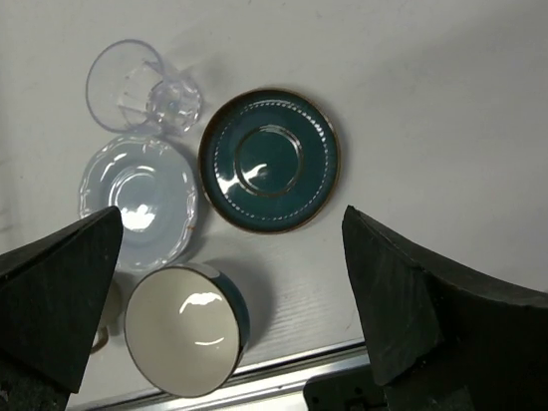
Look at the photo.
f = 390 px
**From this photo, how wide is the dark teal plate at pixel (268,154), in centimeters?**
Probably around 13.8 cm.

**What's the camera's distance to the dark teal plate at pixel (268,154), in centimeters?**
38.2 cm or so.

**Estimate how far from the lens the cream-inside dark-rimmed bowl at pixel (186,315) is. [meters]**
The camera is 0.349 m from the cream-inside dark-rimmed bowl at pixel (186,315).

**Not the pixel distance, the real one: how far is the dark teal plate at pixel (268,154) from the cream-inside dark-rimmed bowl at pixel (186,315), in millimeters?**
Somewhere around 167 mm.

